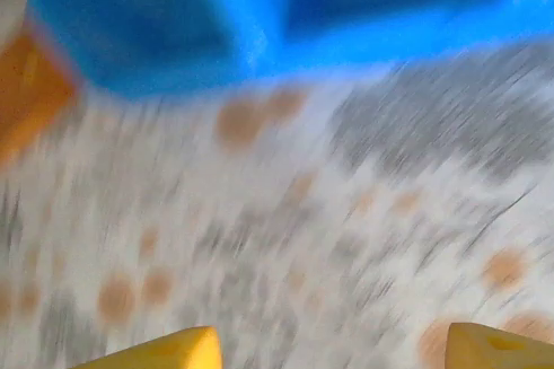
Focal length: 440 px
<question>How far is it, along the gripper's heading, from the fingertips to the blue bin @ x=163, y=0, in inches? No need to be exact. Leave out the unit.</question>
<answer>14</answer>
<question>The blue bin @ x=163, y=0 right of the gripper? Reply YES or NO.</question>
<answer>NO</answer>
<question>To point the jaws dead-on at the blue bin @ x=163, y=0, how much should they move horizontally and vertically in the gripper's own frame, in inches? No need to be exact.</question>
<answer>left by 6 and up by 2</answer>
